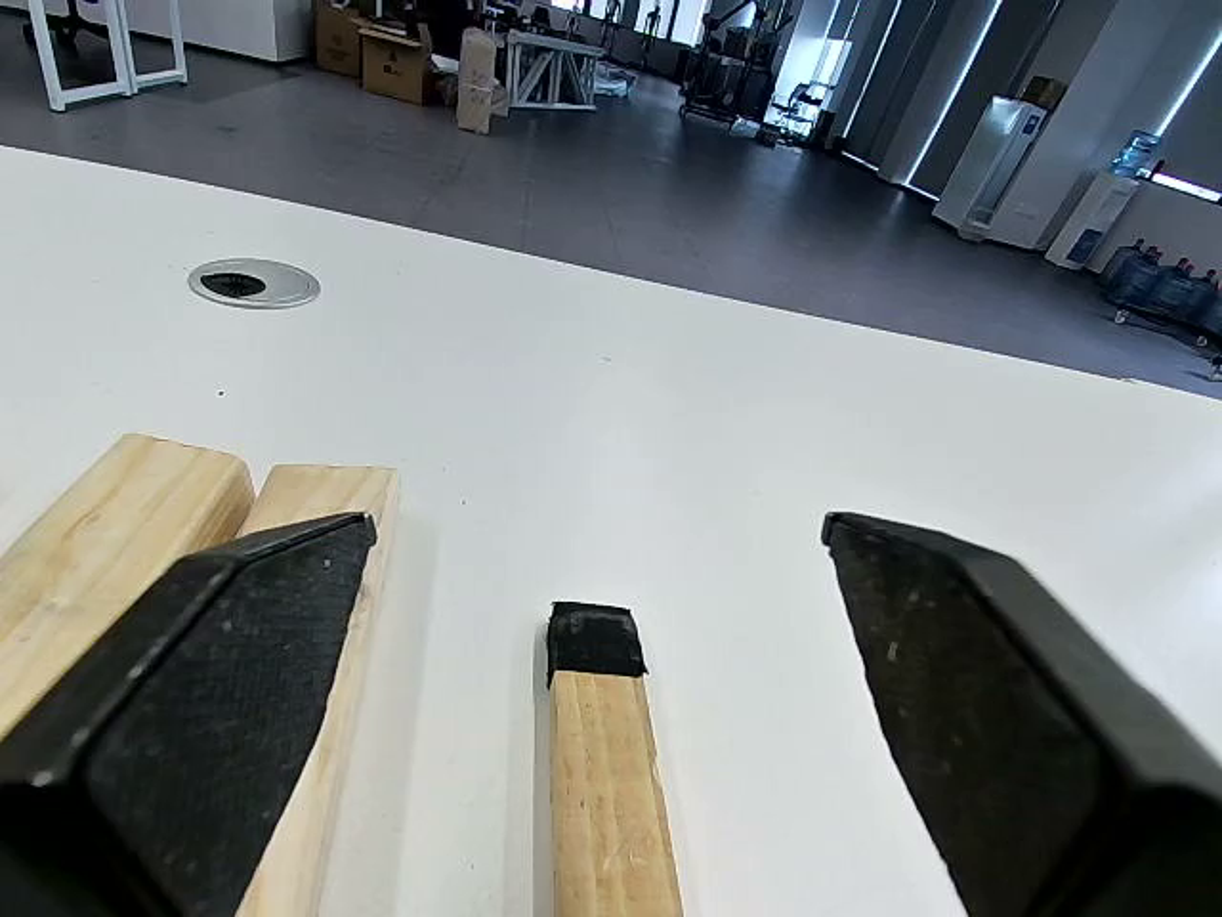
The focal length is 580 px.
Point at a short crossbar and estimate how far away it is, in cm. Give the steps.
Position in the image: (611, 782)
Edge pixels: (548, 761), (655, 758)
Apparent span = √((655 - 548)² + (761 - 758)²) = 107 px
Physical span ≈ 2.5 cm
Depth = focal length · physical span / apparent span = 580 · 2.5 / 107 = 13.6 cm
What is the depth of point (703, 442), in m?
0.29
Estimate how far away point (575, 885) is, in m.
0.11
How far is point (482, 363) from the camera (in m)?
0.29
